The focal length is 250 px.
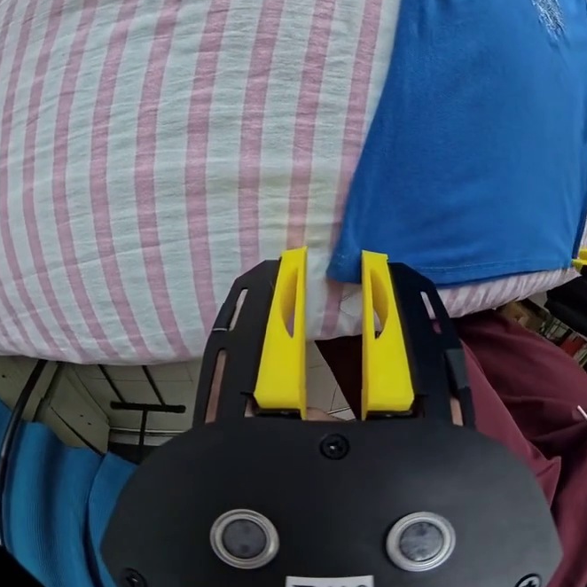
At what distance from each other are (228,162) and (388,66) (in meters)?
0.150

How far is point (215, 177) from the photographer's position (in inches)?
6.42

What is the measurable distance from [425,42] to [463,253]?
0.721ft

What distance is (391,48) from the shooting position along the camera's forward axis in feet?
0.406

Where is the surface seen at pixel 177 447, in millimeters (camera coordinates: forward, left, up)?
(55, 30, -40)

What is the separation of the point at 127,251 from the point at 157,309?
55 mm

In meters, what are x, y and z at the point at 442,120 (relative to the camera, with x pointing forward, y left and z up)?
(0.160, -0.131, 0.151)

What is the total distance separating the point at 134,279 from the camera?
186mm

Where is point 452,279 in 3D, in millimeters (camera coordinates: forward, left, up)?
(243, -177, 11)

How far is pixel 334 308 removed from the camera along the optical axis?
240 mm

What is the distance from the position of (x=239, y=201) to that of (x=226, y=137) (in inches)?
1.87

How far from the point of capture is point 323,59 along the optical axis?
0.128 meters

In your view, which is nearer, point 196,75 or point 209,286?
point 196,75

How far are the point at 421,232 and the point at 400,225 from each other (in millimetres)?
28

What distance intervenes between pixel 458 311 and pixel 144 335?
1.194ft

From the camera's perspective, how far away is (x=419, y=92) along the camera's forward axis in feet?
0.477

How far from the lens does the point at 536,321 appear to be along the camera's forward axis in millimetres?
1340

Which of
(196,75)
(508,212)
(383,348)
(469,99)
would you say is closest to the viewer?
(383,348)

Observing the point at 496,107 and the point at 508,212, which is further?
the point at 508,212

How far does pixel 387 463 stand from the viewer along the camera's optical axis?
4.7 cm

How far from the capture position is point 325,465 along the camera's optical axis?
49 mm

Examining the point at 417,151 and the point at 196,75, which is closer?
the point at 196,75

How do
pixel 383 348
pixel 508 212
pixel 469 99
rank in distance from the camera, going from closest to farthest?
1. pixel 383 348
2. pixel 469 99
3. pixel 508 212
